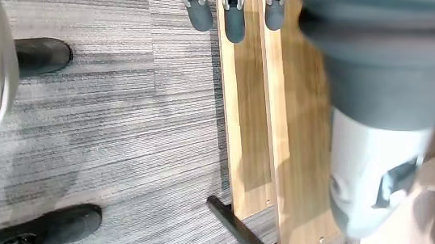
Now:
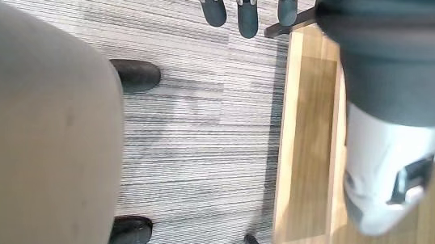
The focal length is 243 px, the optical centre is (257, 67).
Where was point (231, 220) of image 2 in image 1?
[190, 187]
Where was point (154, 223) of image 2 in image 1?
[103, 207]
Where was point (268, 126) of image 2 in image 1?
[212, 90]
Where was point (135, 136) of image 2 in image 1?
[57, 122]
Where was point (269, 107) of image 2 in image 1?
[210, 70]
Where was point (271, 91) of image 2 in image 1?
[209, 54]
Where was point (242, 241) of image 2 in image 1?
[205, 203]
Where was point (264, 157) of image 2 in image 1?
[214, 120]
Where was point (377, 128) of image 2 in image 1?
on the gripper
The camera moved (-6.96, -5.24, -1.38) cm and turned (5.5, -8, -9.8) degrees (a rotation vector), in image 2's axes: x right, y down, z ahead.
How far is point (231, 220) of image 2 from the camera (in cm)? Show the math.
In image 1: (190, 187)
Lens distortion: small
With the camera's turn undone = (190, 187) rotated by (-5.5, 8, 9.8) degrees = (201, 202)
Disparity in x = 201 - 231 = -30 px
Pixels from centre = 201 - 257 = -56 px
Depth = (focal length × move right - pixels from centre × move ahead) / disparity = (243 × (-6.96) - (-56) × (-1.38)) / (-30) = (-1691.28 - 77.28) / (-30) = -1768.56 / (-30) = 59.0 cm
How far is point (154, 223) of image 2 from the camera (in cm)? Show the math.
In image 1: (103, 207)
Lens distortion: small
With the camera's turn undone = (103, 207) rotated by (-5.5, 8, 9.8) degrees = (118, 201)
Disparity in x = 118 - 154 = -36 px
Pixels from centre = 118 - 257 = -139 px
Depth = (focal length × move right - pixels from centre × move ahead) / disparity = (243 × (-6.96) - (-139) × (-1.38)) / (-36) = (-1691.28 - 191.82) / (-36) = -1883.1 / (-36) = 52.3 cm
